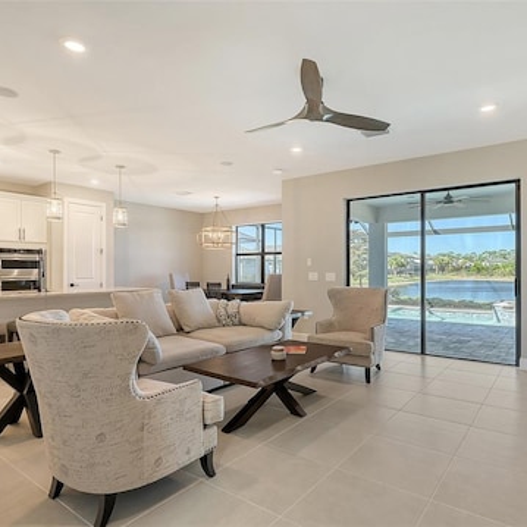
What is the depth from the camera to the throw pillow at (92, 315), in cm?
295.1
